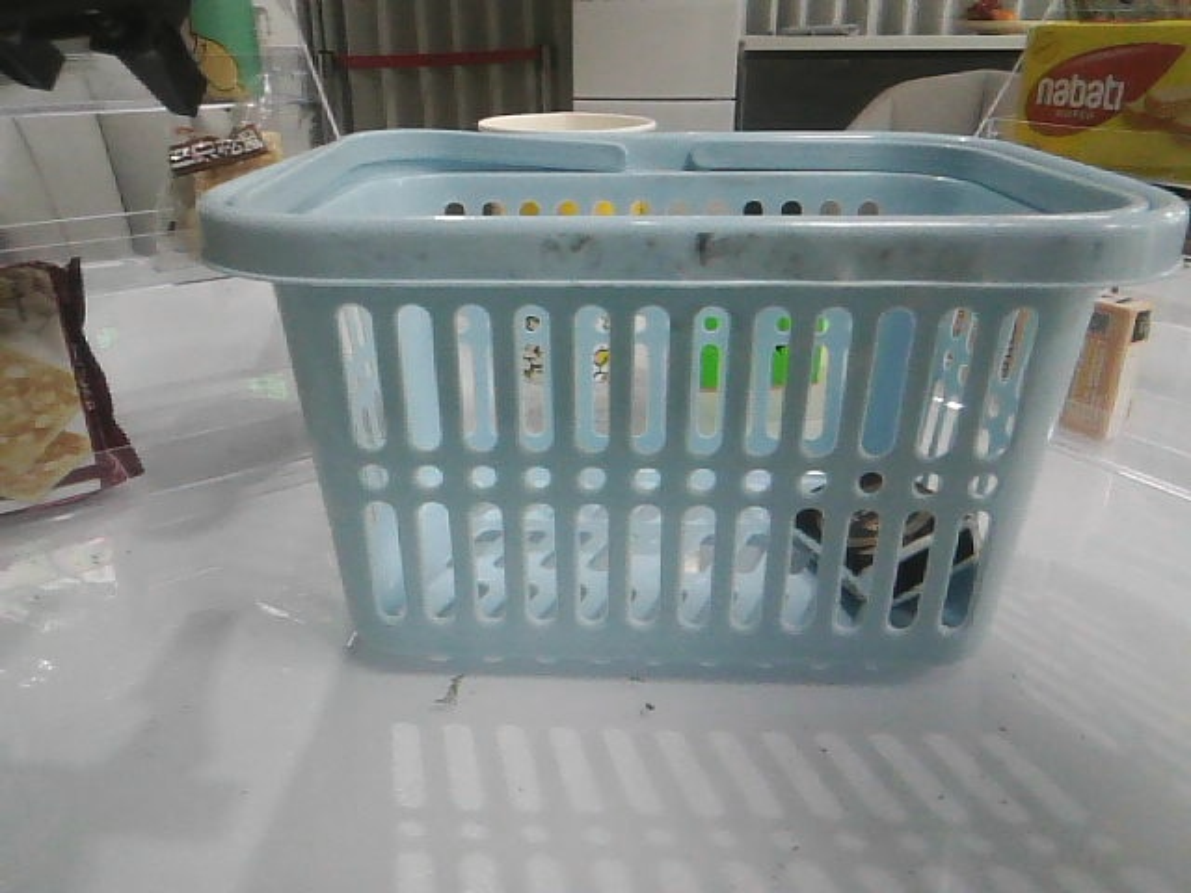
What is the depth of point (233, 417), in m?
0.610
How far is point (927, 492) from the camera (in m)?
0.317
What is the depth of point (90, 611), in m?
0.401
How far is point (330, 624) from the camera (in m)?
0.394
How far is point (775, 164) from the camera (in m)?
0.460
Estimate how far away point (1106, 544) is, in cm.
45.0
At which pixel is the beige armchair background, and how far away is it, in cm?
(963, 105), 162.8 cm
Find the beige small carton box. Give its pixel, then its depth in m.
(1124, 324), 0.523 m
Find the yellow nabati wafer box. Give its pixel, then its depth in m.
(1119, 95), 0.585 m
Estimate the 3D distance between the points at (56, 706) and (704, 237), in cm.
29.7
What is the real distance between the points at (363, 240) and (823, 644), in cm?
22.0
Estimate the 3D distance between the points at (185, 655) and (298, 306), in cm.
16.8
